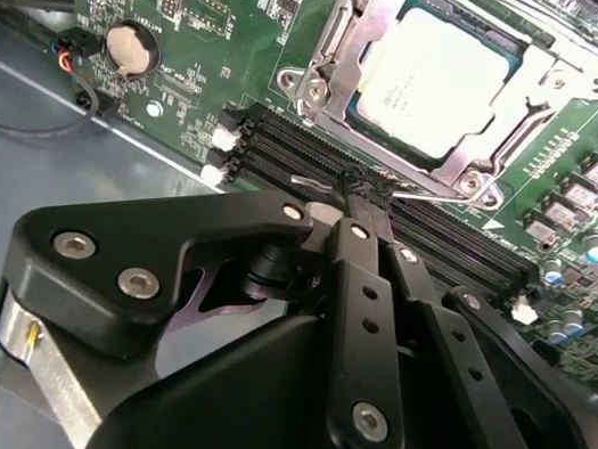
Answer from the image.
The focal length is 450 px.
- In this picture, how far from the camera is the spot at (x=122, y=352) (millimeters)? Tell me briefly.
- Roughly 70 mm.
- What distance is the spot at (x=66, y=8) from the camera at (millimeters)? Tell me briefly.
- It's about 208 mm away.
- Can you tell how far the spot at (x=591, y=147) is from the camera (millimeters)? Tell me briefly.
- Estimated at 155 mm.
- How far off is the spot at (x=17, y=352) from whoever took this picture (millimeters)? Tell me briefly.
- Estimated at 76 mm.
- What's the range from the camera to the spot at (x=255, y=1) (millimeters)? Tell me briefly.
- It's roughly 167 mm from the lens.
- Which of the two, the spot at (x=337, y=373) or the spot at (x=32, y=7), is further from the camera? Tell me briefly.
- The spot at (x=32, y=7), I'd say.
- What's the spatial distance between the spot at (x=337, y=373) and the spot at (x=32, y=7) (millimeters)? Tell me briefly.
- roughly 230 mm
